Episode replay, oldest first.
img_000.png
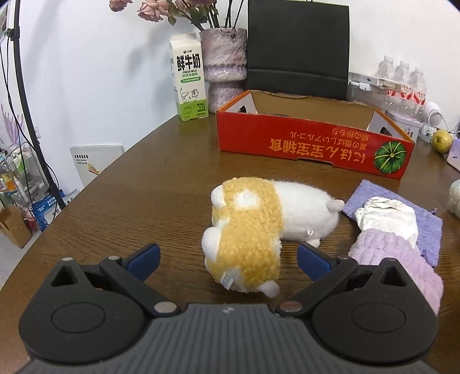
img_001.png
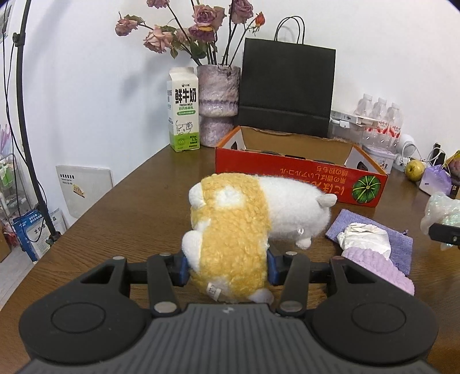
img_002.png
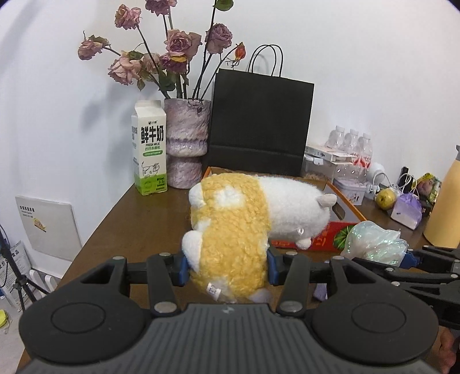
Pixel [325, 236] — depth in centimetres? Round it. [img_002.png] 35 cm
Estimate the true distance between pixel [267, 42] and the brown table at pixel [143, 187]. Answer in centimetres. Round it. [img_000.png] 43 cm
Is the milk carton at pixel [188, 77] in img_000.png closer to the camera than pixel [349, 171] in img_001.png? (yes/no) no
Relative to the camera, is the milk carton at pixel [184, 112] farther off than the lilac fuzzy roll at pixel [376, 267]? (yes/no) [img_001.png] yes
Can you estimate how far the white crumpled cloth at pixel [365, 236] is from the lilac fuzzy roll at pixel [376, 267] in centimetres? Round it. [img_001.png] 9 cm
